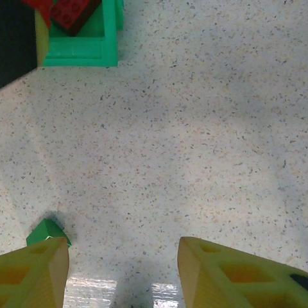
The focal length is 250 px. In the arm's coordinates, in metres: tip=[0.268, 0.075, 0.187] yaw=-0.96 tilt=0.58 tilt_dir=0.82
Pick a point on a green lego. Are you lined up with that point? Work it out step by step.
Green lego: pixel (44, 232)
Going straight down, the gripper lands at: (145, 207)
Error right in the image: about -0.101 m
Error up in the image: about -0.024 m
Image right, in the arm's axes = (cos(yaw), sin(yaw)) = (cos(-0.96), sin(-0.96)) = (0.574, -0.819)
Image up, in the arm's axes = (-sin(yaw), cos(yaw)) = (0.819, 0.574)
Move = error right * image right + error up * image up = -0.101 * (0.574, -0.819) + (-0.024) * (0.819, 0.574) = (-0.078, 0.069) m
New position = tip + move = (0.268, 0.075) + (-0.078, 0.069) = (0.190, 0.144) m
Length of the move = sqrt((-0.078)^2 + 0.069^2) = 0.104 m
Lined up (within 0.02 m)? 0.104 >= 0.02, so no
